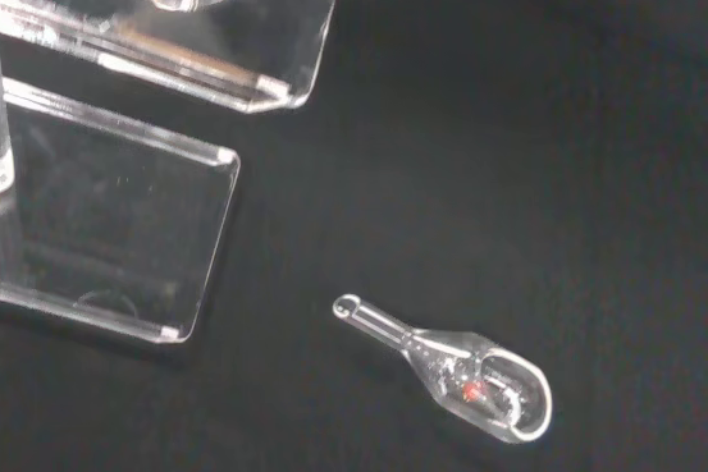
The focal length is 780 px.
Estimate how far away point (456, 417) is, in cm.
35.6
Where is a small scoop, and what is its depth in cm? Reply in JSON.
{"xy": [458, 370], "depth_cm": 35.3}
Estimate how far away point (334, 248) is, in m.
0.376
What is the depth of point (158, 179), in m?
0.365
